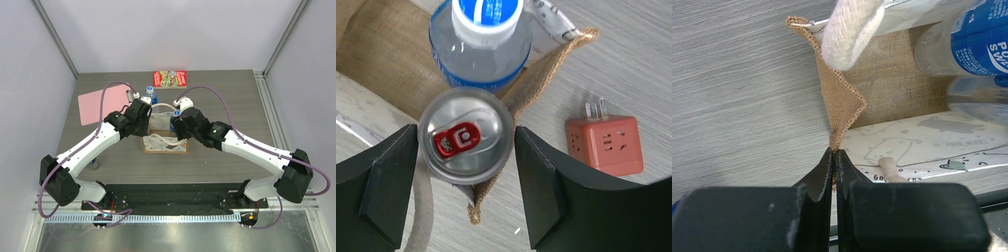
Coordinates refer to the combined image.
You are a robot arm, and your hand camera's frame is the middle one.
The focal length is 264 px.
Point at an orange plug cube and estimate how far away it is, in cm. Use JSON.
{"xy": [604, 142], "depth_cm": 25.7}
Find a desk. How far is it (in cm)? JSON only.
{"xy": [631, 21], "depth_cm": 31.3}
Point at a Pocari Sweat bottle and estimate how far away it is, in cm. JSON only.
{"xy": [483, 28], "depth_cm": 10.5}
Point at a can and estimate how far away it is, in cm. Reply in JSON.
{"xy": [464, 136], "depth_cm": 13.8}
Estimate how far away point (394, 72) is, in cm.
30.6
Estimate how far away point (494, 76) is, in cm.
14.5
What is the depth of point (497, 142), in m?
0.139
